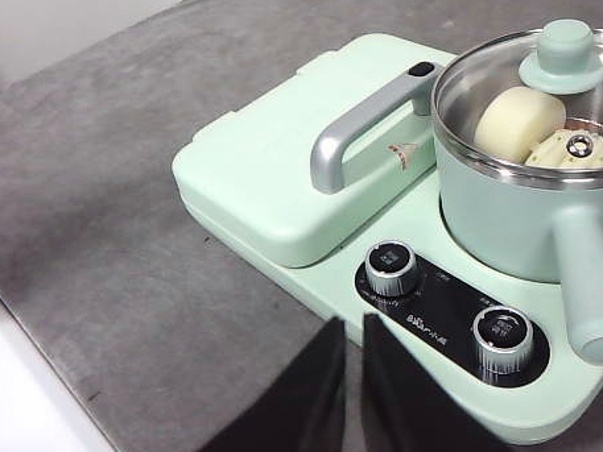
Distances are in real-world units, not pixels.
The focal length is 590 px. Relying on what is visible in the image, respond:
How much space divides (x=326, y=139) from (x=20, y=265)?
0.332 metres

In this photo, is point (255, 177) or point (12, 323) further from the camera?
point (12, 323)

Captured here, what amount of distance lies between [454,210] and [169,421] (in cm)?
23.9

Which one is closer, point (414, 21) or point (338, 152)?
point (338, 152)

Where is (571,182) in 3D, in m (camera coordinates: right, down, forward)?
(0.143, -0.023, 0.306)

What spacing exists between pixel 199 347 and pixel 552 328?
252mm

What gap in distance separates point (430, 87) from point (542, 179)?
150 mm

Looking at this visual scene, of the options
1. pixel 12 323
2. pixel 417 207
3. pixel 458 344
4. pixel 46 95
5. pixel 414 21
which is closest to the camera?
pixel 458 344

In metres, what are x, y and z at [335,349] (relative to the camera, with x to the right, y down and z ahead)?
(0.006, 0.022, 0.106)

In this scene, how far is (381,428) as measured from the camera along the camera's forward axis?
94 mm

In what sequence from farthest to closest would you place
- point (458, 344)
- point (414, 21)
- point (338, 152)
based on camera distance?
point (414, 21) > point (338, 152) > point (458, 344)

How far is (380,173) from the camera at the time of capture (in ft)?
1.405

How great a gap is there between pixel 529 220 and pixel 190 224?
0.325m

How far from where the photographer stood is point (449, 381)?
334mm

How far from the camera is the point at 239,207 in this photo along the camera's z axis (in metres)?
0.431

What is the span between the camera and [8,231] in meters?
0.610

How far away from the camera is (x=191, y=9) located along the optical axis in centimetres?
91.8

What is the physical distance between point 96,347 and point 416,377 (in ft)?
1.414

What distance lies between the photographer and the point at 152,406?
433 millimetres

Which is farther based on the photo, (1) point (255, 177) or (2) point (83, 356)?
(2) point (83, 356)

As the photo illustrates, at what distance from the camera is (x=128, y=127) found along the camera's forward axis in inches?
27.68

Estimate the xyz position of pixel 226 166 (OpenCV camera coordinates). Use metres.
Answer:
(-0.058, -0.046, 0.465)

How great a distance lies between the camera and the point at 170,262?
1.735ft
